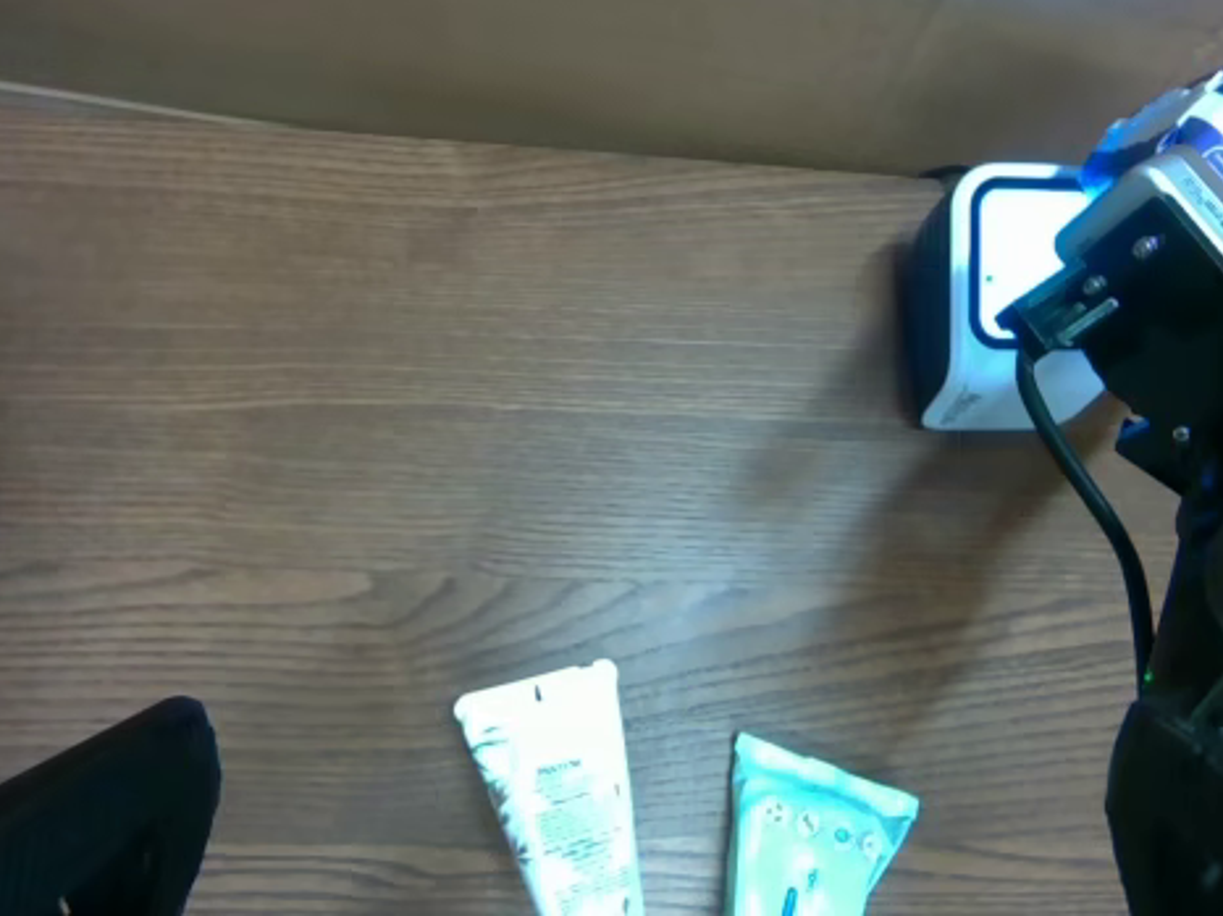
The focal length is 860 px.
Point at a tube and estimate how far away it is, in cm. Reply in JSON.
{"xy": [544, 723], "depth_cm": 38.4}
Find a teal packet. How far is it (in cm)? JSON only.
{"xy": [822, 822], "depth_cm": 38.8}
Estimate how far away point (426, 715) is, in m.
0.403
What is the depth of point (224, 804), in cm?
38.1
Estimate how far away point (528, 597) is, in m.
0.425
